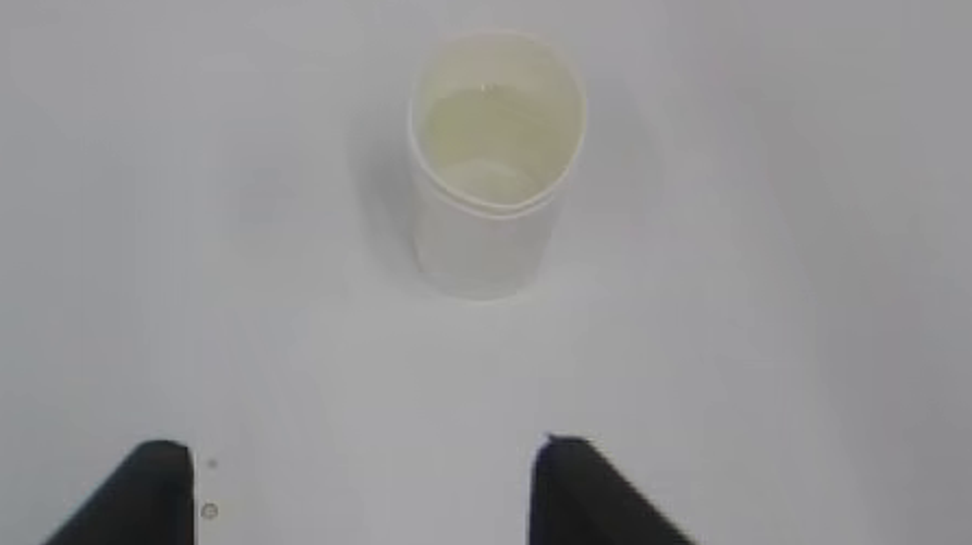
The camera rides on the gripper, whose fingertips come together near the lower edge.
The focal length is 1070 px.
Prompt: How far from the tips of my gripper is the paper cup at 495,166?
Response: It measures 12.9 inches.

